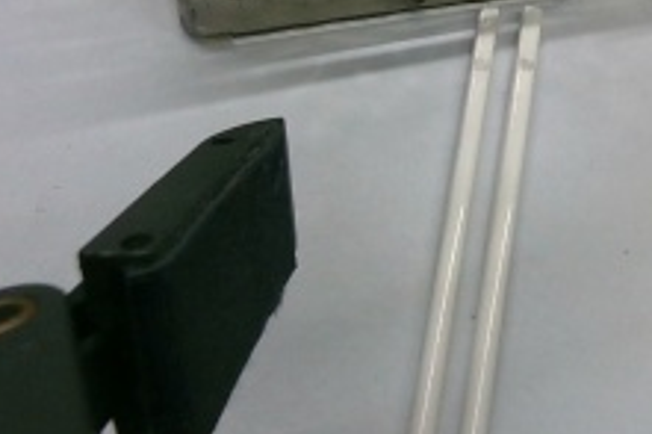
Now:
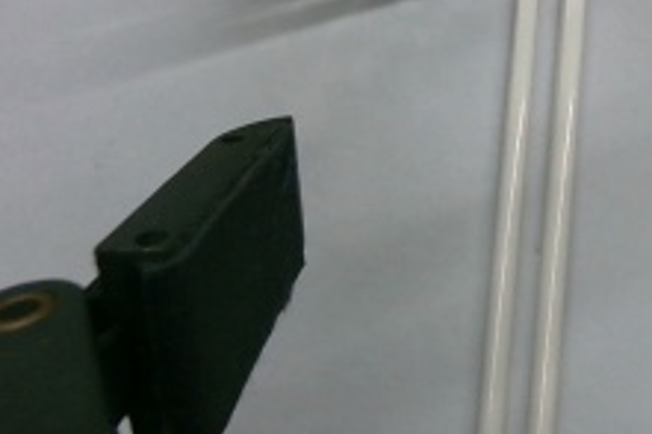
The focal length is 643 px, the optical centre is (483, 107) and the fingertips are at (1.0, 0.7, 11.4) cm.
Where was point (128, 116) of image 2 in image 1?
[77, 163]
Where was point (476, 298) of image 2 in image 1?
[407, 361]
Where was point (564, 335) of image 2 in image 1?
[494, 402]
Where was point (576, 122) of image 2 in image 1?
[518, 196]
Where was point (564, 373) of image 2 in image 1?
out of view
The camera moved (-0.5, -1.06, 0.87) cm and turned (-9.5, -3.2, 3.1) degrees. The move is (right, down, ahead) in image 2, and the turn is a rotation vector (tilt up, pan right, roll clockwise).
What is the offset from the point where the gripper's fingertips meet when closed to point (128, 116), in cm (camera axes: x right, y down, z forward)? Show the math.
Match in image 1: (77, 163)
Lens distortion: small
Corrected for the turn = (77, 163) rotated by (9.5, 3.2, -3.1) degrees = (127, 76)
Disparity in y = 76 - 116 = -40 px
Pixels from centre = 76 - 107 = -31 px
Depth = (focal length · move down - pixels from centre · move ahead) / disparity = (643 · (-1.06) - (-31) · 0.87) / (-40) = (-681.58 - (-26.97)) / (-40) = -654.61 / (-40) = 16.4 cm
Right of the camera = (x - centre x) · depth / focal length = (128 - 483) · 16.4 / 643 = -9.1 cm
Down from the camera = (y - centre y) · depth / focal length = (116 - 107) · 16.4 / 643 = 0.2 cm
Offset = (right, down, depth) - fingertips = (-9.1, 0.2, 16.4) - (1.0, 0.7, 11.4) = (-10.1, -0.5, 5.0) cm
If I closed now, would that point be between the fingertips? no
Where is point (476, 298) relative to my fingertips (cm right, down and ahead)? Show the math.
Match in image 1: (407, 361)
Lens distortion: small
Corrected for the turn = (407, 361) rotated by (9.5, 3.2, -3.1) degrees = (456, 246)
Disparity in y = 246 - 298 = -52 px
Pixels from centre = 246 - 107 = 139 px
Depth = (focal length · move down - pixels from centre · move ahead) / disparity = (643 · (-1.06) - 139 · 0.87) / (-52) = (-681.58 - 120.93) / (-52) = -802.51 / (-52) = 15.4 cm
Right of the camera = (x - centre x) · depth / focal length = (476 - 483) · 15.4 / 643 = -0.2 cm
Down from the camera = (y - centre y) · depth / focal length = (298 - 107) · 15.4 / 643 = 4.6 cm
Offset = (right, down, depth) - fingertips = (-0.2, 4.6, 15.4) - (1.0, 0.7, 11.4) = (-1.2, 3.9, 4.0) cm
If I closed now, would that point be between the fingertips? no
